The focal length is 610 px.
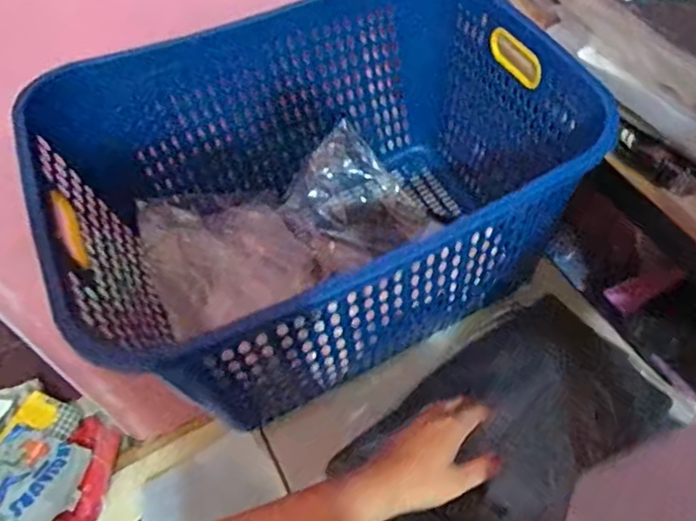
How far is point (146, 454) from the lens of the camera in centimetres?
147.9

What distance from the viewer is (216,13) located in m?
0.978

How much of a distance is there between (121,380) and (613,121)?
3.631 ft

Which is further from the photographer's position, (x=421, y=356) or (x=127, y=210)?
(x=127, y=210)

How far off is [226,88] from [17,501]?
985 mm

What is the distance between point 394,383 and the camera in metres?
0.759

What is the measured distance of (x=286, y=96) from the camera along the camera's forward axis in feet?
2.812

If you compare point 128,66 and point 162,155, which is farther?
point 162,155

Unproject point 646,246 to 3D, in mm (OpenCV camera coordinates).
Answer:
(638, -29, 1231)

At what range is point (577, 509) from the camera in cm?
39.4

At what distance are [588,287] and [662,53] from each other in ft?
2.548

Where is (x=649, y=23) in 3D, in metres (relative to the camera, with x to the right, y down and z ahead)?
(0.325, -0.257, 0.605)

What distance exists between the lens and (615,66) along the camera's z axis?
26.35 inches

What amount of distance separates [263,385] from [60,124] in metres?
0.374

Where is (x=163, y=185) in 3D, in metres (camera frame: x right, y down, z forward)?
(-0.241, -0.103, 0.853)

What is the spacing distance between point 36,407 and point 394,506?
118.6 centimetres

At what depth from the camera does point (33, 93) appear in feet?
2.233

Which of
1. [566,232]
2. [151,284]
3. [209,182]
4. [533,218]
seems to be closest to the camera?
[533,218]

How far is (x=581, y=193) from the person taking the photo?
1280mm

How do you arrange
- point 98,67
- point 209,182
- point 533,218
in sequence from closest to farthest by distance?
1. point 533,218
2. point 98,67
3. point 209,182

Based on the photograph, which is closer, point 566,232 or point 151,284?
point 151,284

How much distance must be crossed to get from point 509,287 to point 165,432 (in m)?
1.008

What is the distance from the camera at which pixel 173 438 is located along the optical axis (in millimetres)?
1498
